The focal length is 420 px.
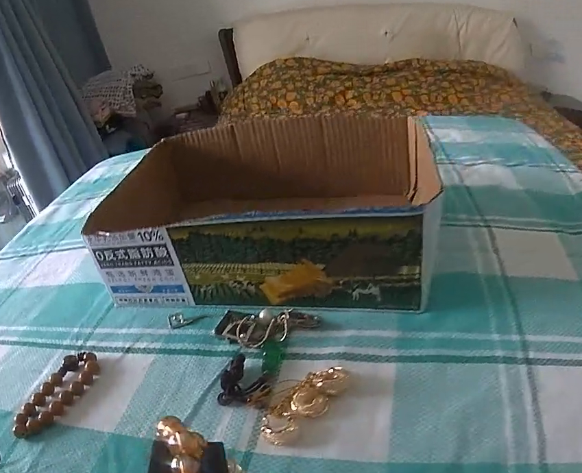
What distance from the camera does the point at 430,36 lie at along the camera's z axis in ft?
6.894

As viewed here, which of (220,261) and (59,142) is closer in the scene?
(220,261)

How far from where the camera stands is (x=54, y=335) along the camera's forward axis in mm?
342

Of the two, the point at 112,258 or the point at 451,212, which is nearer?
the point at 112,258

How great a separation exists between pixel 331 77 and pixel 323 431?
2.107m

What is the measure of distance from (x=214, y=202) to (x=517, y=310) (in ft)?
1.183

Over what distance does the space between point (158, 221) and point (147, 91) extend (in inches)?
89.89

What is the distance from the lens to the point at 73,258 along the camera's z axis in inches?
18.53

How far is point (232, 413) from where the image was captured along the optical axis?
0.245 meters

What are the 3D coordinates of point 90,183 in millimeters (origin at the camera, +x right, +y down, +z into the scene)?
(-369, -115, 735)

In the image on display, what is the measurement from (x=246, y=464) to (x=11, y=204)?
2397mm

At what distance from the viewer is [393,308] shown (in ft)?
1.018

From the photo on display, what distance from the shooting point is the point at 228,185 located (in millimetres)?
504

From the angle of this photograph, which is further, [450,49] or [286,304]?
[450,49]

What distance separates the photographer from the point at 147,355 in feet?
0.992

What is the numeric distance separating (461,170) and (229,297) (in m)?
0.367

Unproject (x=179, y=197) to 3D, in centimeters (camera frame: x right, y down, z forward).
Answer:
(-13.5, -5.1, 51.4)

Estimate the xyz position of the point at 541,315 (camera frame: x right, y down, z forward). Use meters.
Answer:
(0.201, 0.046, 0.288)

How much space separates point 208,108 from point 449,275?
2501 millimetres

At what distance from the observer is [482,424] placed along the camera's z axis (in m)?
0.216

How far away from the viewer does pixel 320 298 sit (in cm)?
31.9

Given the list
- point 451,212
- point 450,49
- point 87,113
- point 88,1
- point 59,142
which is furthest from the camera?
point 88,1

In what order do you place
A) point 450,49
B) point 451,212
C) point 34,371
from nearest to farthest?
point 34,371 → point 451,212 → point 450,49
